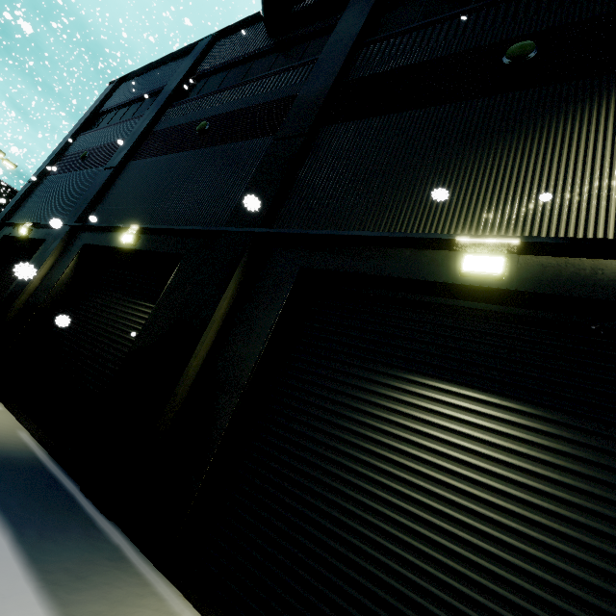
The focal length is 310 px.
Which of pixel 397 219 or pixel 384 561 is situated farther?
pixel 397 219

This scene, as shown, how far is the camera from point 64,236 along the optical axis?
9.80m

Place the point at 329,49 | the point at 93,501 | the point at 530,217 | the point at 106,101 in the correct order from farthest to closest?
the point at 106,101, the point at 329,49, the point at 93,501, the point at 530,217

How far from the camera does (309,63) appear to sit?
27.4ft

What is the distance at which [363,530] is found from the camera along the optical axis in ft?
11.1

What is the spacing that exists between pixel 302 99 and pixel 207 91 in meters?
5.59

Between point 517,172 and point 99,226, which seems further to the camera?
point 99,226

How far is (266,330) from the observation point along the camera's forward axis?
188 inches

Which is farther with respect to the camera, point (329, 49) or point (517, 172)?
point (329, 49)

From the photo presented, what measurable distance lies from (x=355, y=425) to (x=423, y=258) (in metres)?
2.39

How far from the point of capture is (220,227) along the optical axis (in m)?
6.13

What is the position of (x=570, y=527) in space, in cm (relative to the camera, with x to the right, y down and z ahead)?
(232, 195, 273)

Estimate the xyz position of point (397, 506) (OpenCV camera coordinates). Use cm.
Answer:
(97, 215, 333)

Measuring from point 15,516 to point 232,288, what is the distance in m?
3.86

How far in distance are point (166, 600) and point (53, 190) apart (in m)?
16.3

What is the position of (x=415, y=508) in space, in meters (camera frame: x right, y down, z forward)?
(1.14, 2.13, 3.26)

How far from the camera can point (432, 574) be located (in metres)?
2.97

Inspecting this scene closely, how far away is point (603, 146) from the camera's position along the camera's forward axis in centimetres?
381

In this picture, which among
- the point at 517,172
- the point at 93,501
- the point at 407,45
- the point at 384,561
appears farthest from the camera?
the point at 407,45

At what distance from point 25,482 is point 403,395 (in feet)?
17.4

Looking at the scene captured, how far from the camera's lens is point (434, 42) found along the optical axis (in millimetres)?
6312

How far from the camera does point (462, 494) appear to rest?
10.3 ft

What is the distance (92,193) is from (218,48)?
7862mm
